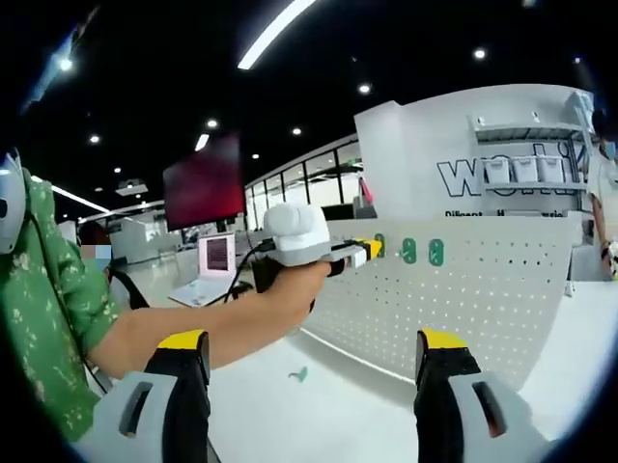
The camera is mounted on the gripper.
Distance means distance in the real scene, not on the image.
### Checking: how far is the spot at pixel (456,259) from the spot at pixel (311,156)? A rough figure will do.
16 feet

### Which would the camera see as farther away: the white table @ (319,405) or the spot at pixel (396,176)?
the spot at pixel (396,176)

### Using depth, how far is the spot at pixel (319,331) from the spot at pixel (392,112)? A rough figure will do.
9 feet

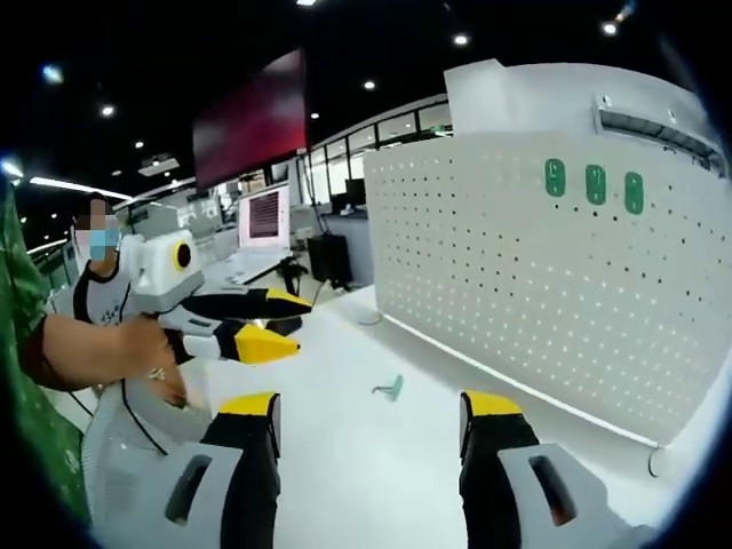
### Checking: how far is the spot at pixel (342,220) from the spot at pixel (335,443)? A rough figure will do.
8 feet

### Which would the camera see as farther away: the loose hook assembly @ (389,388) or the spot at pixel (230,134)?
the spot at pixel (230,134)

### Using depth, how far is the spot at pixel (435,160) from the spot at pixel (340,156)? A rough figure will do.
17 feet

